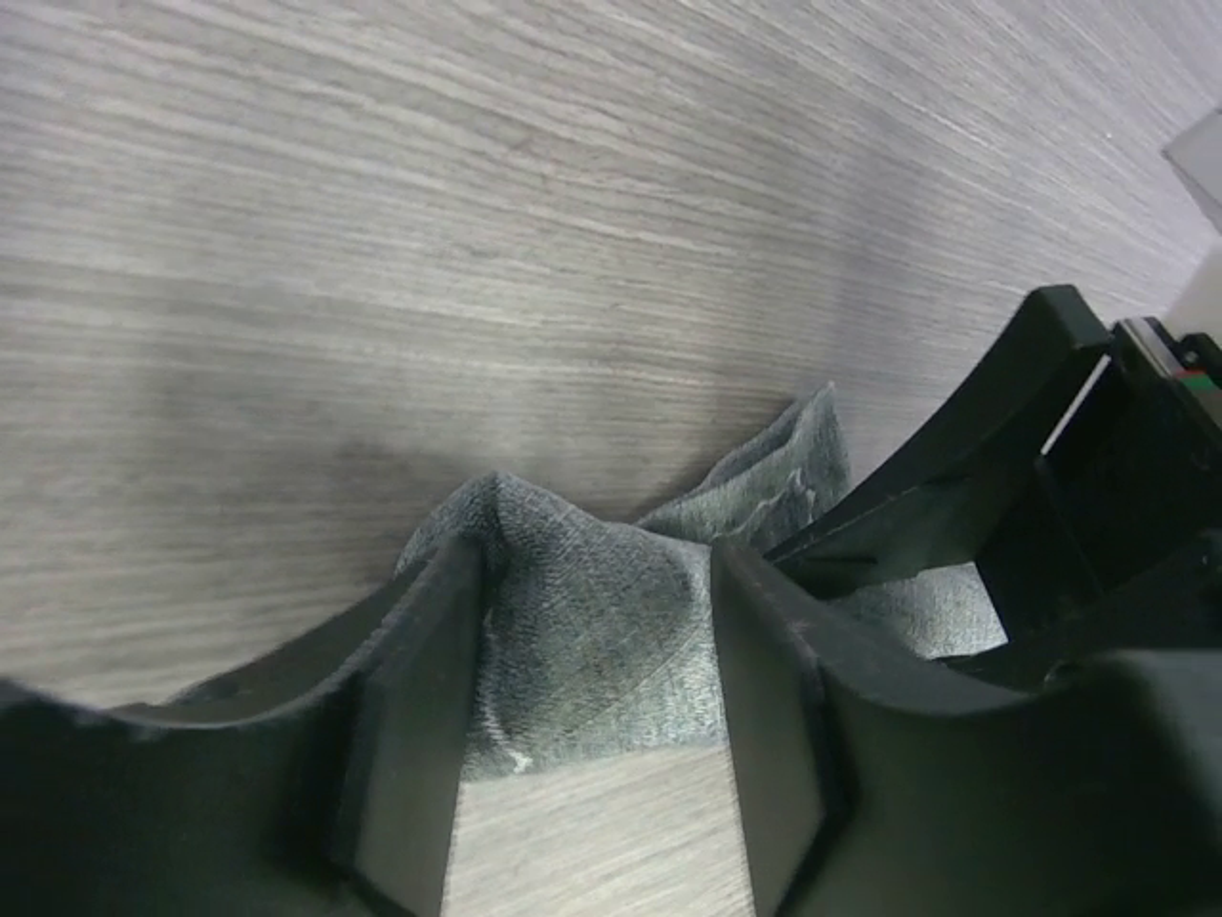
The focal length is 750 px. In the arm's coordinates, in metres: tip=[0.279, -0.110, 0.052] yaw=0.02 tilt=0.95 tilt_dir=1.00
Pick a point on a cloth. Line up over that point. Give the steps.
Cloth: pixel (596, 650)
Going straight down, the gripper lands at: (543, 537)
Error right in the image ≈ 0.007 m
Error up in the image ≈ -0.024 m
Image right, in the arm's axes = (cos(yaw), sin(yaw)) = (cos(0.02), sin(0.02)) = (1.000, 0.020)
Image up, in the arm's axes = (-sin(yaw), cos(yaw)) = (-0.020, 1.000)
Move = error right · image right + error up · image up = 0.007 · (1.000, 0.020) + (-0.024) · (-0.020, 1.000) = (0.007, -0.024) m
Goal = tip + move = (0.279, -0.110) + (0.007, -0.024) = (0.286, -0.134) m
Length of the move = √(0.007² + (-0.024)²) = 0.025 m
Lined up before the move (within 0.02 m)? 0.025 ≥ 0.02, so no
